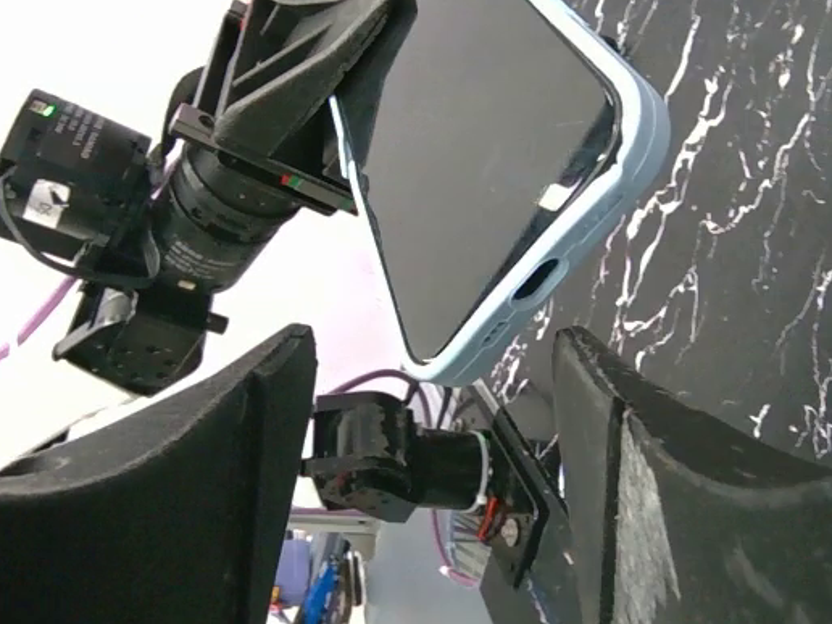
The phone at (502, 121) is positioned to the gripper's right.
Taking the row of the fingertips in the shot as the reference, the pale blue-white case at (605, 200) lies above it.
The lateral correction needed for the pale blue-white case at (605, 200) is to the right.
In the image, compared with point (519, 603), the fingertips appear higher.
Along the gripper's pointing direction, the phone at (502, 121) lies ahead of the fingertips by 3.2 centimeters.
